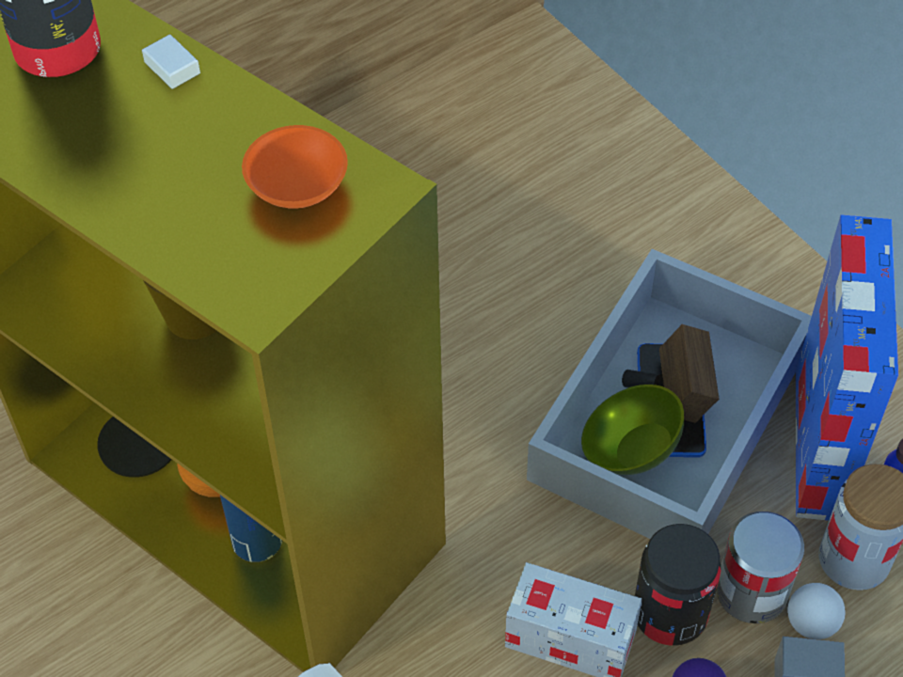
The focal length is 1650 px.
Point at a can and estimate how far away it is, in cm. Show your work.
Location: (759, 567)
Opposite edges: (724, 555), (794, 579)
Size in the image = sqrt((794 - 724)^2 + (579 - 555)^2) = 74 px
Real size: about 7.1 cm
Distance = focal length * real size / size in the image = 1650 * 7.1 / 74 = 158.3 cm
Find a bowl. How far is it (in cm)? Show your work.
Location: (294, 165)
Opposite edges: (242, 166), (346, 166)
Size in the image = 346 - 242 = 104 px
Real size: about 8.0 cm
Distance = focal length * real size / size in the image = 1650 * 8.0 / 104 = 126.9 cm
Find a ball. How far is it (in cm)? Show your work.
Location: (815, 611)
Opposite edges: (796, 591), (836, 631)
Size in the image = sqrt((836 - 796)^2 + (631 - 591)^2) = 57 px
Real size: about 5.6 cm
Distance = focal length * real size / size in the image = 1650 * 5.6 / 57 = 162.1 cm
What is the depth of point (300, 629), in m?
1.68
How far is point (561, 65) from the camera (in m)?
2.16
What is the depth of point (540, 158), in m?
2.06
